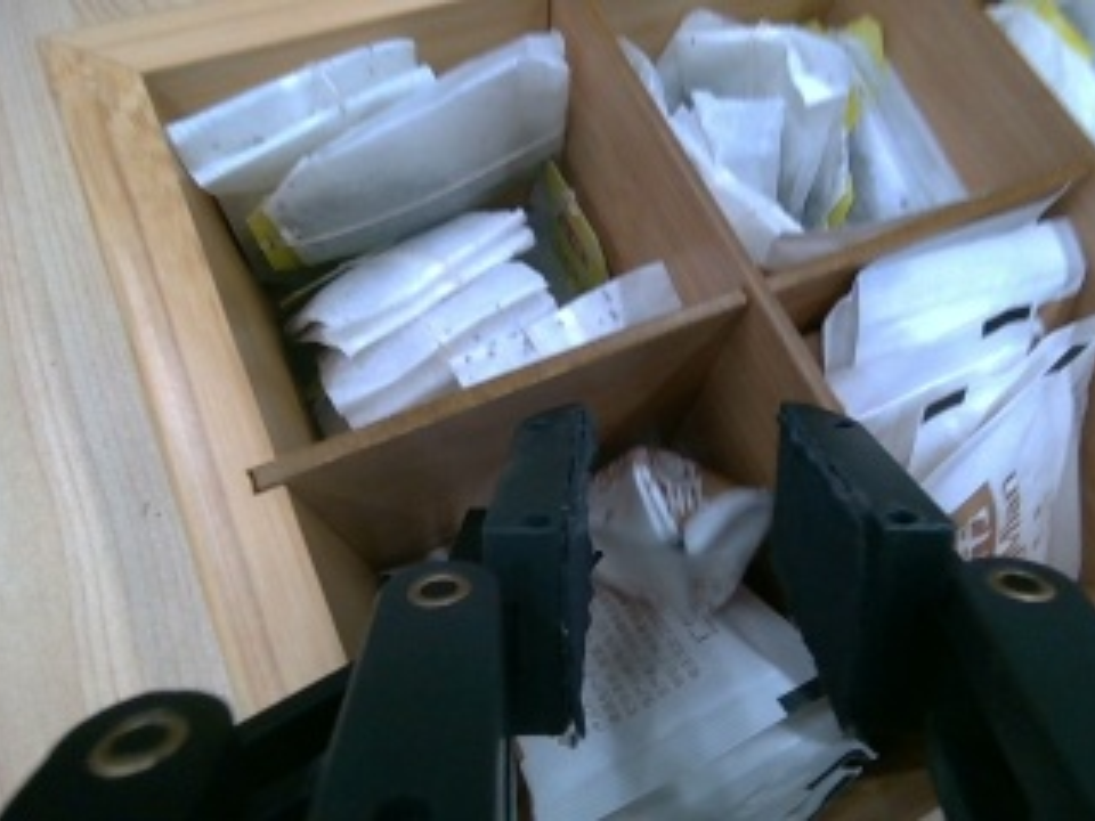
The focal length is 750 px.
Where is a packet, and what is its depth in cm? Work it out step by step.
Position in the image: (470, 135)
Edges: (267, 251), (567, 79)
Apparent size = √((567 − 267)² + (251 − 79)²) = 346 px
True size ≈ 6.0 cm
Depth = focal length × true size / apparent size = 750 × 6.0 / 346 = 13.0 cm
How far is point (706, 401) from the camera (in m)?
0.13
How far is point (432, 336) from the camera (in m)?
0.12
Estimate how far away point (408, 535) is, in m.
0.12
